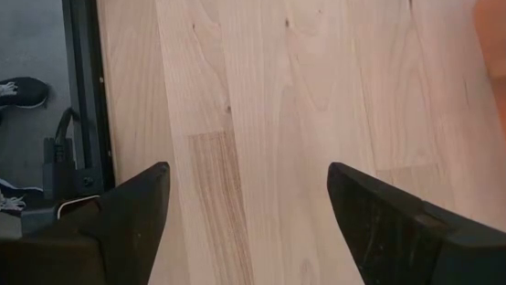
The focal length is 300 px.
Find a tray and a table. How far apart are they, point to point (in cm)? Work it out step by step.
Tray: pixel (504, 28), depth ≈ 16.8 cm
Table: pixel (301, 102), depth ≈ 20.4 cm
Offset in the image plane ≈ 11.5 cm
Depth offset = 20.4 − 16.8 = 3.6 cm
Straight-line distance = √(offset in the image plane² + depth offset²) = √(11.5² + 3.6²) = 12.1 cm
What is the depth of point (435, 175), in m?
0.194
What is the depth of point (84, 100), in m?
0.217
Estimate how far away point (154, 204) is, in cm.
8.7
